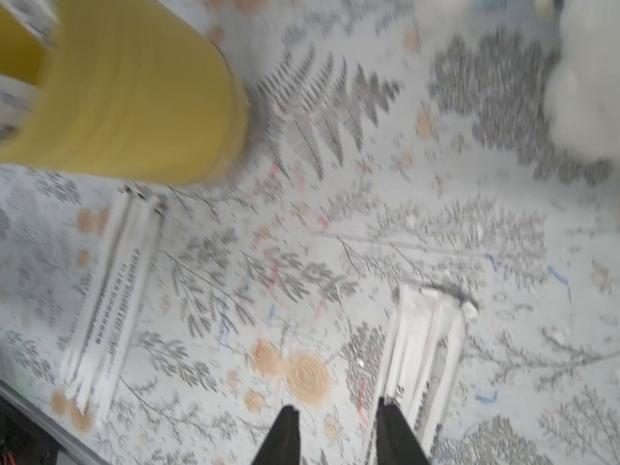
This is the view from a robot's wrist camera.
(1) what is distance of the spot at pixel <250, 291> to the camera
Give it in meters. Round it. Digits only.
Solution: 0.29
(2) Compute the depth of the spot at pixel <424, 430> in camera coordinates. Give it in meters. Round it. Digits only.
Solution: 0.22
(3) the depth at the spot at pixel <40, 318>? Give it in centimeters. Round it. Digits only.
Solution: 42
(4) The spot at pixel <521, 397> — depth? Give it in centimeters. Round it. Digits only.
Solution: 20
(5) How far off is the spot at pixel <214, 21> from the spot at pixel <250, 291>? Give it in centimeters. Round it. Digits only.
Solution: 23
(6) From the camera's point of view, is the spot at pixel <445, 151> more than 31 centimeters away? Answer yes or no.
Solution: no
